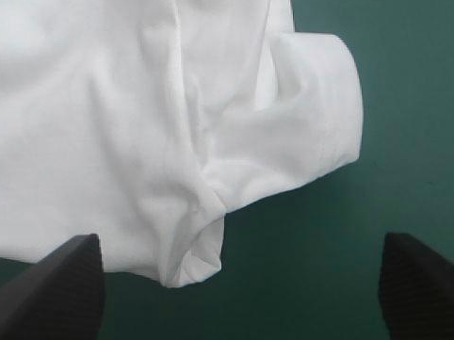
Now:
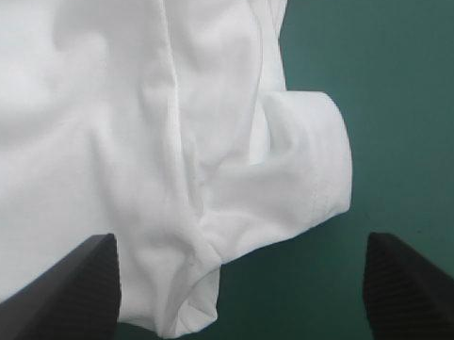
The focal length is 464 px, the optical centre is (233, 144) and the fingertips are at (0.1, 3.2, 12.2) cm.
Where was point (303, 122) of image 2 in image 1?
[312, 66]
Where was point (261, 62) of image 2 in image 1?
[269, 0]
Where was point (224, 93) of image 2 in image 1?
[229, 33]
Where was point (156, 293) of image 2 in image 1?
[160, 242]
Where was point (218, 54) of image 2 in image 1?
out of view
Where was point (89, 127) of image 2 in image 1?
[87, 72]
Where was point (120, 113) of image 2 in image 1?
[119, 56]
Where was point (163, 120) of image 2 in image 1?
[164, 63]
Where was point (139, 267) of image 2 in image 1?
[142, 215]
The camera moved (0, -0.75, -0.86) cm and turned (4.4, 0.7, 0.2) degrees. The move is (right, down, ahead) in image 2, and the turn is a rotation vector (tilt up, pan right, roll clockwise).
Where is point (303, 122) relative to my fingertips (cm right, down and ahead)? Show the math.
Same point in image 1: (312, 66)
Lens distortion: small
Corrected for the turn = (312, 66) rotated by (-4.4, -0.7, -0.2) degrees = (305, 102)
Shift in y = 102 - 122 = -20 px
Pixels from centre = 102 - 144 = -42 px
Depth = (focal length · move down - pixels from centre · move ahead) / shift = (464 · (-0.75) - (-42) · (-0.86)) / (-20) = (-348 - 36.12) / (-20) = -384.12 / (-20) = 19.2 cm
Right of the camera = (x - centre x) · depth / focal length = (303 - 233) · 19.2 / 464 = 2.9 cm
Down from the camera = (y - centre y) · depth / focal length = (122 - 144) · 19.2 / 464 = -0.9 cm
Offset = (right, down, depth) - fingertips = (2.9, -0.9, 19.2) - (0.1, 3.2, 12.2) = (2.8, -4.1, 7.0) cm
Between the fingers? no
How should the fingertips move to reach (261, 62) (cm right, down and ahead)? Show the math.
Same point in image 1: (269, 0)
Lens distortion: small
Corrected for the turn = (269, 0) rotated by (-4.4, -0.7, -0.2) degrees = (262, 38)
Shift in y = 38 - 62 = -24 px
Pixels from centre = 38 - 144 = -106 px
Depth = (focal length · move down - pixels from centre · move ahead) / shift = (464 · (-0.75) - (-106) · (-0.86)) / (-24) = (-348 - 91.16) / (-24) = -439.16 / (-24) = 18.3 cm
Right of the camera = (x - centre x) · depth / focal length = (261 - 233) · 18.3 / 464 = 1.1 cm
Down from the camera = (y - centre y) · depth / focal length = (62 - 144) · 18.3 / 464 = -3.2 cm
Offset = (right, down, depth) - fingertips = (1.1, -3.2, 18.3) - (0.1, 3.2, 12.2) = (1.0, -6.4, 6.1) cm
Between the fingers? no
